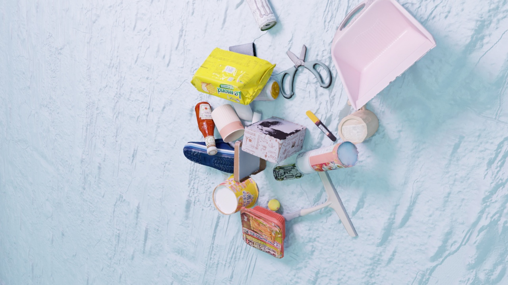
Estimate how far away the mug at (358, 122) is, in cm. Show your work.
Edges: (340, 137), (376, 115)
True span parallel to the image plane ≈ 11.3 cm
Apparent span = √((376 - 340)² + (137 - 115)²) = 42 px
Focal length ≈ 360 px
Distance from the camera = focal length · true span / apparent span = 360 · 11.3 / 42 = 96.9 cm
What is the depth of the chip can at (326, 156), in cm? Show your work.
Edges: (295, 163), (358, 152)
True span parallel to the image plane ≈ 17.7 cm
Apparent span = √((358 - 295)² + (163 - 152)²) = 64 px
Distance from the camera = focal length · true span / apparent span = 360 · 17.7 / 64 = 99.6 cm
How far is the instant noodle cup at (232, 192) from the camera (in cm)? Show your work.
Edges: (212, 194), (258, 194)
True span parallel to the image plane ≈ 16.1 cm
Apparent span = 258 - 212 = 46 px
Distance from the camera = focal length · true span / apparent span = 360 · 16.1 / 46 = 126.0 cm
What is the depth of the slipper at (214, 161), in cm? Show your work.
Edges: (183, 148), (233, 164)
True span parallel to the image plane ≈ 18.7 cm
Apparent span = √((233 - 183)² + (164 - 148)²) = 52 px
Distance from the camera = focal length · true span / apparent span = 360 · 18.7 / 52 = 129.5 cm
